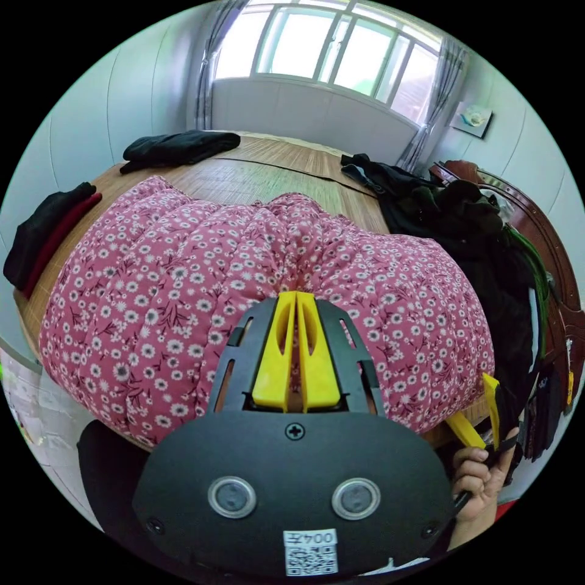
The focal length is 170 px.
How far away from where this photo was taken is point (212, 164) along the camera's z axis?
0.458 m

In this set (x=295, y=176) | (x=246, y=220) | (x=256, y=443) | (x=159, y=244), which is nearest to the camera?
(x=256, y=443)

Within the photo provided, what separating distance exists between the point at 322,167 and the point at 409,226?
1.498 ft

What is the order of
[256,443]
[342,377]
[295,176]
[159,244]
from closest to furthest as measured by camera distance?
[256,443]
[342,377]
[159,244]
[295,176]

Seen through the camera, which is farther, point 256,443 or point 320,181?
point 320,181

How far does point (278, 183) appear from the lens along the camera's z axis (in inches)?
17.22

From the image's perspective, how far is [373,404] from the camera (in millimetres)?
61

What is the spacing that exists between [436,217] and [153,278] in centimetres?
69.6

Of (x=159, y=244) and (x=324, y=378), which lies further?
(x=159, y=244)

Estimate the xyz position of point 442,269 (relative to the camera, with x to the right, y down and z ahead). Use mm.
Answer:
(242, -48, 218)

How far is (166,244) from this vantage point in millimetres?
142

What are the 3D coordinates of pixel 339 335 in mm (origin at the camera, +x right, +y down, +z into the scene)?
(24, 19, 89)

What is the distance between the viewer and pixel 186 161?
1.427 ft

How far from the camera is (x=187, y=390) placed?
101 mm

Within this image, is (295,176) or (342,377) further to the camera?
(295,176)

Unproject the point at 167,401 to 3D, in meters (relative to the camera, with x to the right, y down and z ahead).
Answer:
(-0.091, 0.073, 0.090)

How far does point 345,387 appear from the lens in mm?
65

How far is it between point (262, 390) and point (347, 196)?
61.0 cm

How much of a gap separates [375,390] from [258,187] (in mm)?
497

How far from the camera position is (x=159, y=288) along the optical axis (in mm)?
125

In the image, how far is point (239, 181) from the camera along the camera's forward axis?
40.2 centimetres

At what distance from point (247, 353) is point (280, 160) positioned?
2.558 feet

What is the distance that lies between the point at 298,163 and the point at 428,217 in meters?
0.545
